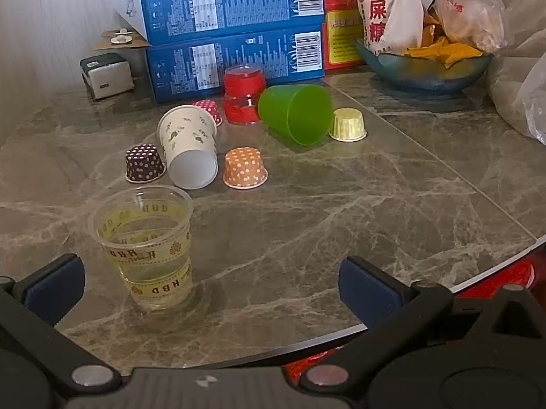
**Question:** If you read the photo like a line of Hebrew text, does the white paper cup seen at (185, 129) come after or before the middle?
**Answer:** after

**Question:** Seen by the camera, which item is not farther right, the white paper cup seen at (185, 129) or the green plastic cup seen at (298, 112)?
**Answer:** the white paper cup

